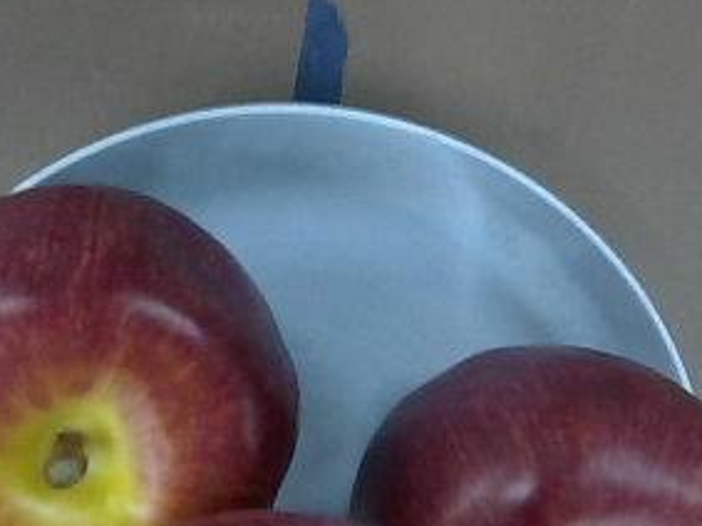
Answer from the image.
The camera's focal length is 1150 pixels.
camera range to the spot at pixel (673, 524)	19.7 centimeters
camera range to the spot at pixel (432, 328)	25.1 centimeters
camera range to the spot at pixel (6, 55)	23.6 centimeters
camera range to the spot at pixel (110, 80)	23.9 centimeters
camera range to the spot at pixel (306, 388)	25.1 centimeters
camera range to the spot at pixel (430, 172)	23.4 centimeters
